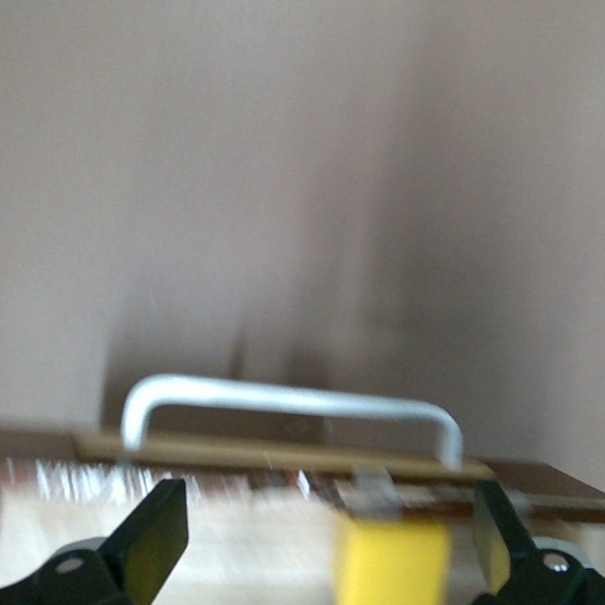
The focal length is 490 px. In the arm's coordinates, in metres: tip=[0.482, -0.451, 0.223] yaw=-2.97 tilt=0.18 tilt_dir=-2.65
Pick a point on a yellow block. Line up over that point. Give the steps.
Yellow block: pixel (392, 561)
Spot straight below the gripper: (301, 377)
Gap right in the picture ≈ 0.036 m
Gap up in the picture ≈ -0.064 m
Picture right, in the arm's axes = (cos(yaw), sin(yaw)) = (cos(-2.97), sin(-2.97)) = (-0.985, -0.171)
Picture up, in the arm's axes = (-sin(yaw), cos(yaw)) = (0.171, -0.985)
Move = gap right * picture right + gap up * picture up = 0.036 * (-0.985, -0.171) + (-0.064) * (0.171, -0.985) = (-0.046, 0.057) m
Goal = tip + move = (0.482, -0.451) + (-0.046, 0.057) = (0.436, -0.394) m
Length of the move = sqrt((-0.046)^2 + 0.057^2) = 0.073 m
Lined up before moving (within 0.02 m)? 0.073 >= 0.02, so no
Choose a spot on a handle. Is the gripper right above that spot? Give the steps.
Handle: pixel (160, 390)
Spot straight below the gripper: (301, 377)
Gap right in the picture ≈ -0.089 m
Gap up in the picture ≈ 0.010 m, after correcting for the viewing angle (in raw pixels, the point is below the landing spot)
Picture right, in the arm's axes = (cos(yaw), sin(yaw)) = (cos(-2.97), sin(-2.97)) = (-0.985, -0.171)
Picture up, in the arm's axes = (-sin(yaw), cos(yaw)) = (0.171, -0.985)
Move = gap right * picture right + gap up * picture up = -0.089 * (-0.985, -0.171) + 0.010 * (0.171, -0.985) = (0.089, 0.005) m
Goal = tip + move = (0.482, -0.451) + (0.089, 0.005) = (0.571, -0.446) m
Length of the move = sqrt(0.089^2 + 0.005^2) = 0.089 m
Lined up (within 0.02 m)? 0.089 >= 0.02, so no
